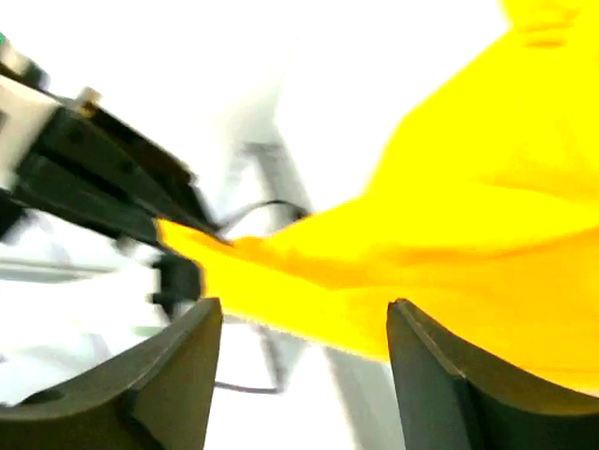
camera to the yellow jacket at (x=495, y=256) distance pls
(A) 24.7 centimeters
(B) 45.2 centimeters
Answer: A
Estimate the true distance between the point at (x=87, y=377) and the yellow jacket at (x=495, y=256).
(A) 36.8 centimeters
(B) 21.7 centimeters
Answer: B
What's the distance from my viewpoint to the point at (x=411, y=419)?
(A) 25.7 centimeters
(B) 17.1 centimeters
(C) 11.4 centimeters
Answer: C
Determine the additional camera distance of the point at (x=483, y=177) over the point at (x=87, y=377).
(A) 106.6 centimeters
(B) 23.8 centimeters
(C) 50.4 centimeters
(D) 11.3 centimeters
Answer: B
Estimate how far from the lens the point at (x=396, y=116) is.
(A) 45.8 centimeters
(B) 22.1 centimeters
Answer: A
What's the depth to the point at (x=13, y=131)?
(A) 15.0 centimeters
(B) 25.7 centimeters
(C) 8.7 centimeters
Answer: B
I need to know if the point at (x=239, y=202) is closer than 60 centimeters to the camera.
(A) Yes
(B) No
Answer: B
